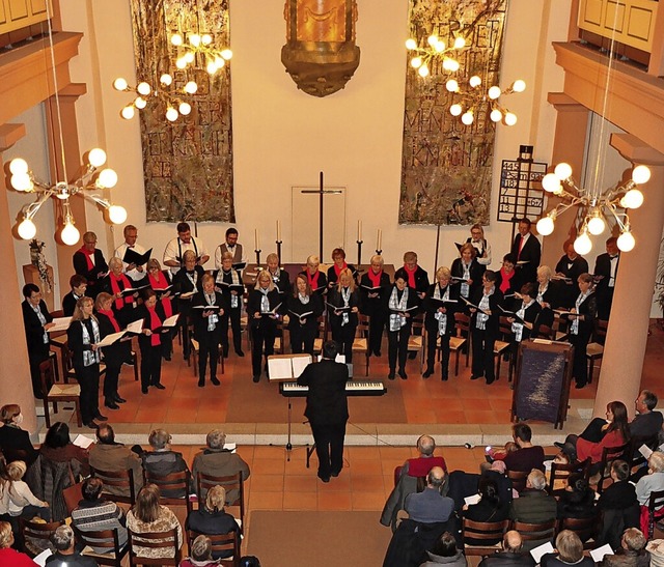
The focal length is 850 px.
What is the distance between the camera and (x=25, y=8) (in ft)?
38.1

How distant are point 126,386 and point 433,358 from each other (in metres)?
4.52

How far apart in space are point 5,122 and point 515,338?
7.32 meters

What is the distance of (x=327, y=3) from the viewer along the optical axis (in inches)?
511

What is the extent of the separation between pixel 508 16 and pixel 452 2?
0.99 metres

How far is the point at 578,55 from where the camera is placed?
1278cm

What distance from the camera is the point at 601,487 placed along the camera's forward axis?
903 cm

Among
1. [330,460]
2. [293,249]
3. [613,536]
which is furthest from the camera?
[293,249]

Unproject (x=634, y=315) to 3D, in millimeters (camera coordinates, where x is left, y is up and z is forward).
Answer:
(-3841, -408, 10812)

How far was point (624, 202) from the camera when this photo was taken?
6.99m

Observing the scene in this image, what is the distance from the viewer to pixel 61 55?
1329 cm

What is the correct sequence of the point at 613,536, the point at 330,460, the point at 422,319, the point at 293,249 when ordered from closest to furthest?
the point at 613,536 → the point at 330,460 → the point at 422,319 → the point at 293,249

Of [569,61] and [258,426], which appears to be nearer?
[258,426]

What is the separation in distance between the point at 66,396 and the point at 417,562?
5300 mm

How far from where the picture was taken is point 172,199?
15.4m

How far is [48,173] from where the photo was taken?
14.6 meters

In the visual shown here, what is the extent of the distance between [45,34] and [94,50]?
167cm

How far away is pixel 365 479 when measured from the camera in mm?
10500

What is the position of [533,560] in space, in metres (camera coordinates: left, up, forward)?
(-1.72, -2.37, 7.27)

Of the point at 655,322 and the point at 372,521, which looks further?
the point at 655,322

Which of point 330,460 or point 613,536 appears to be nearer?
point 613,536

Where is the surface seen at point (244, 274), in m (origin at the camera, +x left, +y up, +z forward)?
(1.49, 0.16, 14.52)

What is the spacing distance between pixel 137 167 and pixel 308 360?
258 inches
